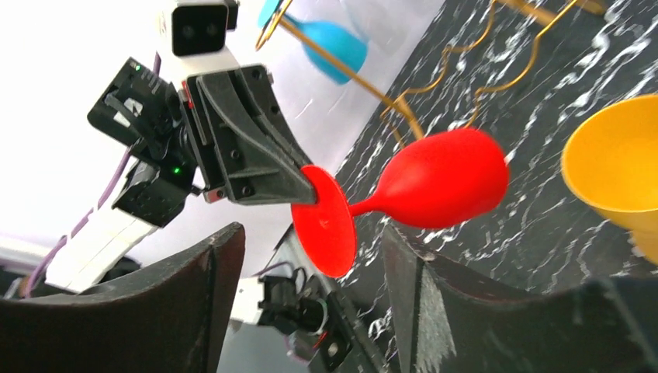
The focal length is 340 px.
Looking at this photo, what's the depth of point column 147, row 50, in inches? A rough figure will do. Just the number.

24

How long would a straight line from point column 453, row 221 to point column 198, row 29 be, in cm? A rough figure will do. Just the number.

23

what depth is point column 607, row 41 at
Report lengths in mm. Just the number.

427

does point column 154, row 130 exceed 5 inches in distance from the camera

Yes

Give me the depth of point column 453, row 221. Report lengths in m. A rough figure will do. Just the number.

0.25

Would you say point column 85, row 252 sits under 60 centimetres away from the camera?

Yes

